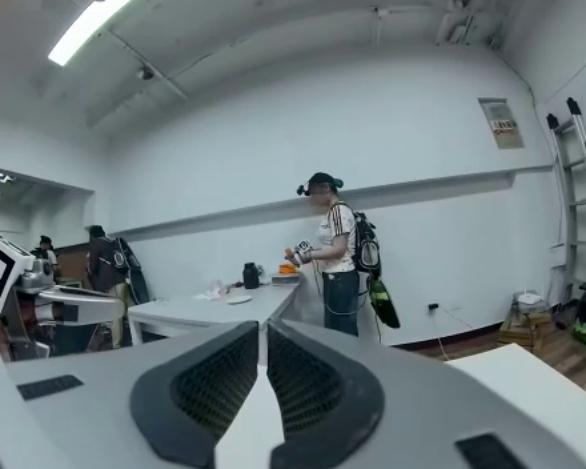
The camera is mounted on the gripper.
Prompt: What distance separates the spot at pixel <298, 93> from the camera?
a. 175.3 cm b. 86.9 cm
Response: a. 175.3 cm

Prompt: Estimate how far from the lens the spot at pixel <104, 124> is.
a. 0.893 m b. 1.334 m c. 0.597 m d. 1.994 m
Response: d. 1.994 m

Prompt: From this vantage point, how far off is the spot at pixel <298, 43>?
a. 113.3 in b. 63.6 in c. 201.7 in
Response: b. 63.6 in

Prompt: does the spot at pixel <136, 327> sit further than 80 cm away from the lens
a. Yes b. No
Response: a. Yes

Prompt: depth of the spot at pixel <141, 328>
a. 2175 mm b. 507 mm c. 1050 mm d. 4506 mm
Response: a. 2175 mm

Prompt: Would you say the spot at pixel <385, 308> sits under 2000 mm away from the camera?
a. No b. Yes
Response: b. Yes

